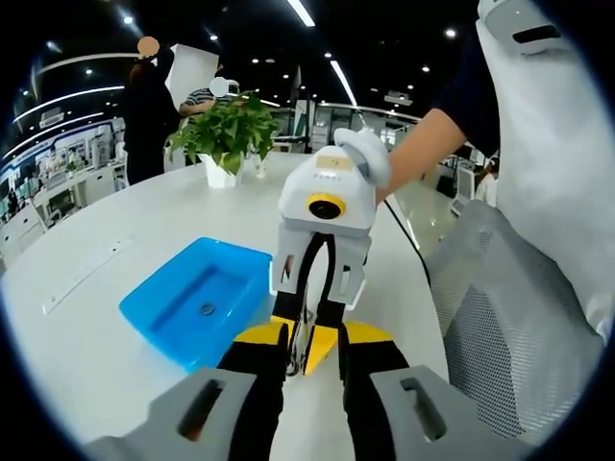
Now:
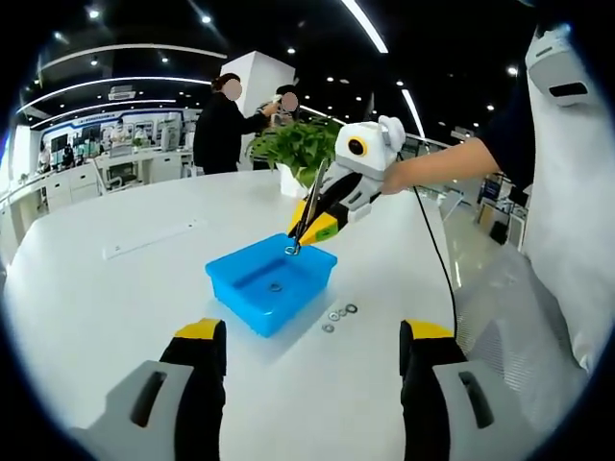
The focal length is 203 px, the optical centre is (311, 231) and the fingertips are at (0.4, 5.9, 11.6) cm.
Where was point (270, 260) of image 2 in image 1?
[198, 273]
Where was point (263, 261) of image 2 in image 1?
[190, 277]
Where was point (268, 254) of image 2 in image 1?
[194, 265]
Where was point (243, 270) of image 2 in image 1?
[165, 297]
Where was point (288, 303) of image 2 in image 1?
[223, 329]
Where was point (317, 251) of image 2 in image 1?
[249, 251]
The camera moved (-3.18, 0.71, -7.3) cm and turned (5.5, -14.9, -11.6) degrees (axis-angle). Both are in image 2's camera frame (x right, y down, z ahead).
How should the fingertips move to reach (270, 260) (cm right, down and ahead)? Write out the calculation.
In image 1: (198, 273)
Lens distortion: too large to triangulate
Depth ≈ 36.2 cm
Right of the camera ≈ -7.4 cm
Down from the camera ≈ 5.3 cm
From the fingertips = (right, down, depth) − fingertips = (-7.4, 5.3, 36.2) − (0.4, 5.9, 11.6) = (-7.8, -0.6, 24.6) cm
Between the fingers? no
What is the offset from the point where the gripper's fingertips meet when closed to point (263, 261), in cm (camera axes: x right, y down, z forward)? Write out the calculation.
In image 1: (190, 277)
Lens distortion: too large to triangulate
Depth ≈ 34.7 cm
Right of the camera ≈ -8.3 cm
Down from the camera ≈ 5.3 cm
From the fingertips = (right, down, depth) − fingertips = (-8.3, 5.3, 34.7) − (0.4, 5.9, 11.6) = (-8.7, -0.6, 23.1) cm
Between the fingers? no
